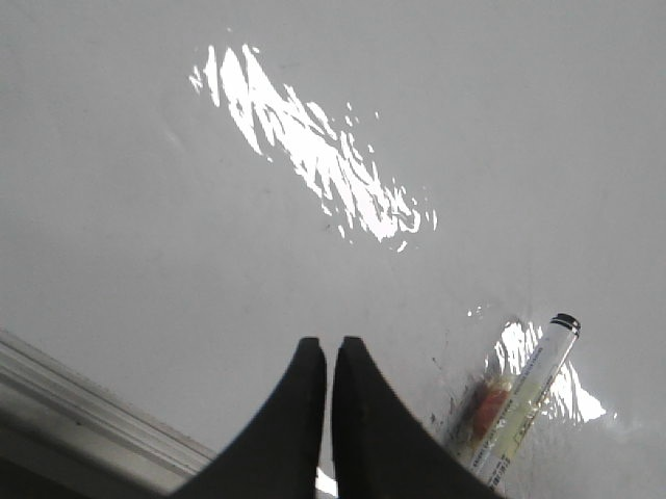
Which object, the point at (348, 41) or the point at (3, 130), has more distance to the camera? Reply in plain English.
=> Probably the point at (348, 41).
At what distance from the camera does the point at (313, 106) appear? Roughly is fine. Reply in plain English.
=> The camera is 199 mm from the point at (313, 106).
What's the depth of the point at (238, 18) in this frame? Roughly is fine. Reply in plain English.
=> Roughly 179 mm.
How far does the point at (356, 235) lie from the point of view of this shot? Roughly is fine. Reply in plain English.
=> The camera is 215 mm from the point at (356, 235).
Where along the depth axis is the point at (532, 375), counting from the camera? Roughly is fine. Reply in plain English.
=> The depth is 258 mm.
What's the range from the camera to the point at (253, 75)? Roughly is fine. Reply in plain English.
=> Close to 184 mm.
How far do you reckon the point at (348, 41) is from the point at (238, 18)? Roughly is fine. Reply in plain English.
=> Roughly 47 mm.
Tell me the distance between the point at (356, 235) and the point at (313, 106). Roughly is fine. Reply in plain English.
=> About 55 mm, straight-line.
